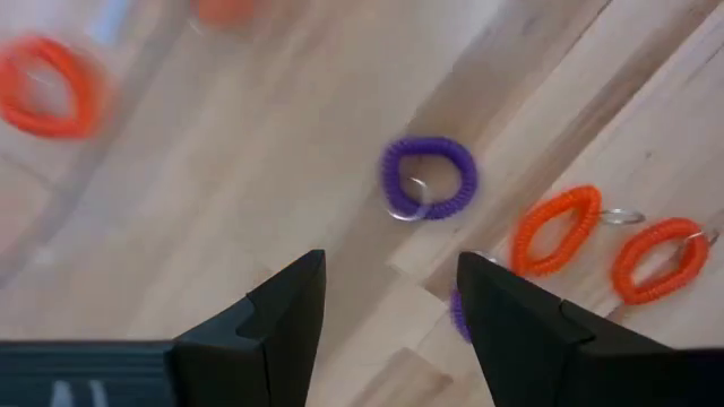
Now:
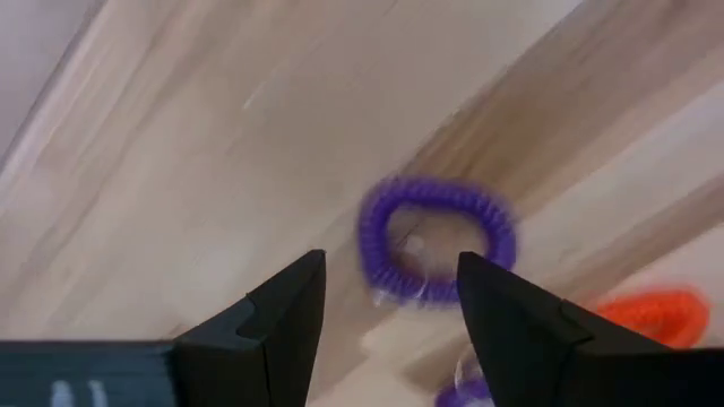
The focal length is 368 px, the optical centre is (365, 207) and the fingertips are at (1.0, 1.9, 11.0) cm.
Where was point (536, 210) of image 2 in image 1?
[486, 147]
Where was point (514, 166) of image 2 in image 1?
[467, 120]
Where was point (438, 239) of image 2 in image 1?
[432, 172]
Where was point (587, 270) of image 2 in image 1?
[525, 183]
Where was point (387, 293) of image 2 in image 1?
[406, 216]
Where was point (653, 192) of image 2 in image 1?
[548, 127]
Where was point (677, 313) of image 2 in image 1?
[585, 200]
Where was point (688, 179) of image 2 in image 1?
[565, 116]
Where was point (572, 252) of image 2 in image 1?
[512, 174]
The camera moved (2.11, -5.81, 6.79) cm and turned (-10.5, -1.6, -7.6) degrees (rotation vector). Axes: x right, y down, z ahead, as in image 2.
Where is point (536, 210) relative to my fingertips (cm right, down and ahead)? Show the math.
Same point in image 1: (486, 147)
Lens distortion: small
Without the rotation = (486, 147) rotated by (10.5, 1.6, 7.6) degrees = (515, 93)
Parallax in y = 93 - 210 = -117 px
Pixels from centre = 93 - 207 = -114 px
Depth = (focal length * move down - pixels from centre * move ahead) / parallax = (368 * (-5.81) - (-114) * 6.79) / (-117) = (-2138.08 - (-774.06)) / (-117) = -1364.02 / (-117) = 11.7 cm
Right of the camera = (x - centre x) * depth / focal length = (536 - 365) * 11.7 / 368 = 5.4 cm
Down from the camera = (y - centre y) * depth / focal length = (210 - 207) * 11.7 / 368 = 0.1 cm
Offset = (right, down, depth) - fingertips = (5.4, 0.1, 11.7) - (1.0, 1.9, 11.0) = (4.4, -1.8, 0.7) cm
If I closed now, would that point be between the fingertips? maybe
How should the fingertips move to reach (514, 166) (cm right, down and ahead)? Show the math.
Same point in image 1: (467, 120)
Lens distortion: small
Without the rotation = (467, 120) rotated by (10.5, 1.6, 7.6) degrees = (501, 60)
Parallax in y = 60 - 166 = -106 px
Pixels from centre = 60 - 207 = -147 px
Depth = (focal length * move down - pixels from centre * move ahead) / parallax = (368 * (-5.81) - (-147) * 6.79) / (-106) = (-2138.08 - (-998.13)) / (-106) = -1139.95 / (-106) = 10.8 cm
Right of the camera = (x - centre x) * depth / focal length = (514 - 365) * 10.8 / 368 = 4.4 cm
Down from the camera = (y - centre y) * depth / focal length = (166 - 207) * 10.8 / 368 = -1.2 cm
Offset = (right, down, depth) - fingertips = (4.4, -1.2, 10.8) - (1.0, 1.9, 11.0) = (3.4, -3.1, -0.2) cm
If I closed now, would that point be between the fingertips? no
